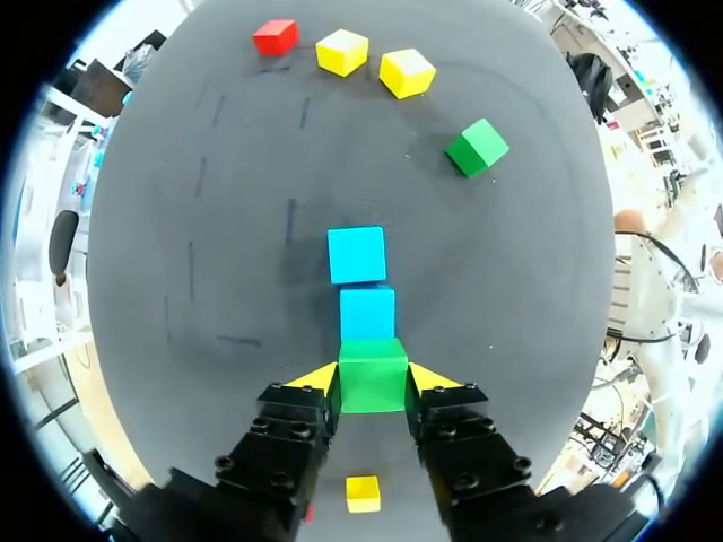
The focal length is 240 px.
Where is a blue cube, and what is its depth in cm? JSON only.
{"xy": [357, 260], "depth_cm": 12.8}
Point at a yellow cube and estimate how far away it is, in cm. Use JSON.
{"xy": [415, 79], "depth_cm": 13.0}
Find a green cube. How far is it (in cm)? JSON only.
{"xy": [480, 146], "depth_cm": 13.1}
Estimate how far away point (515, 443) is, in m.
0.19
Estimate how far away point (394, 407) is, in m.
0.10
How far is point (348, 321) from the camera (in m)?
0.13
